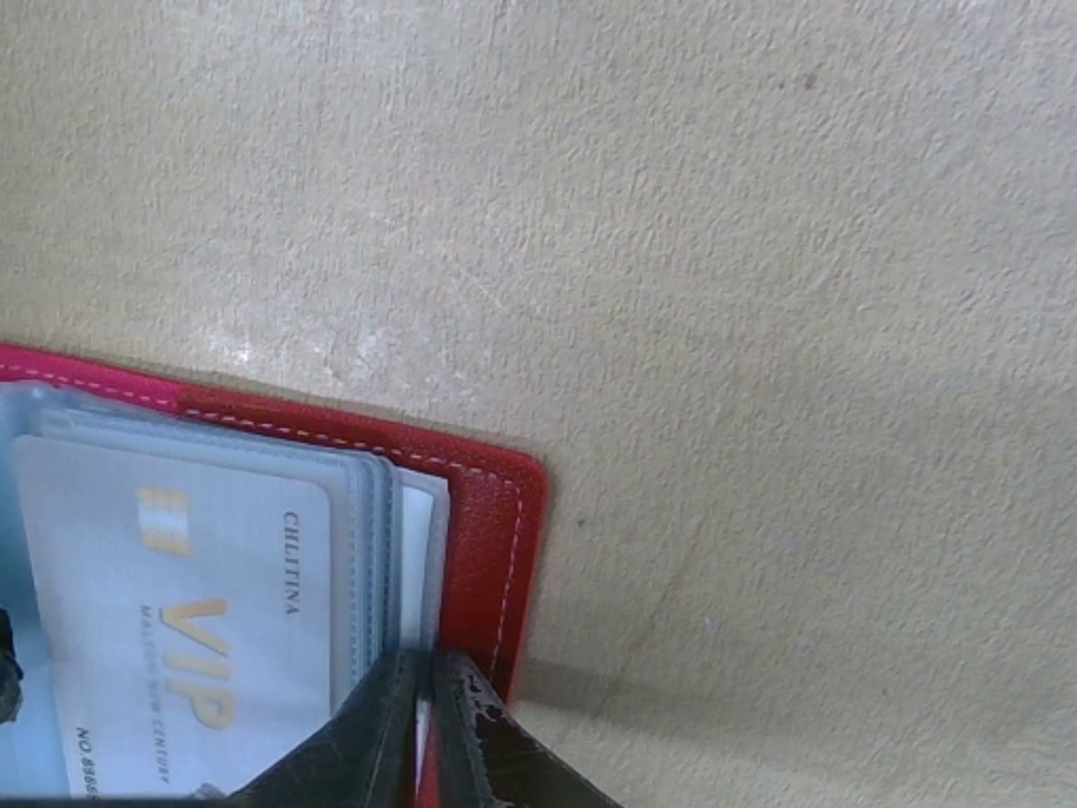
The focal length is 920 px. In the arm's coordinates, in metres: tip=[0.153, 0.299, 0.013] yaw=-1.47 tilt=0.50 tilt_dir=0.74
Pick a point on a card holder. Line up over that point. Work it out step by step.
Card holder: pixel (495, 479)
Where the gripper would land: (436, 659)
Offset right in the image ≈ 0.010 m
Offset up in the image ≈ 0.034 m
Image right, in the arm's axes = (cos(yaw), sin(yaw)) = (cos(-1.47), sin(-1.47)) = (0.101, -0.995)
Image up, in the arm's axes = (-sin(yaw), cos(yaw)) = (0.995, 0.101)
Move = offset right * image right + offset up * image up = 0.010 * (0.101, -0.995) + 0.034 * (0.995, 0.101) = (0.035, -0.007) m
Target = tip + move = (0.153, 0.299) + (0.035, -0.007) = (0.188, 0.292) m
Distance to move = sqrt(0.035^2 + (-0.007)^2) = 0.036 m
Already lined up (within 0.02 m)? 0.036 >= 0.02, so no
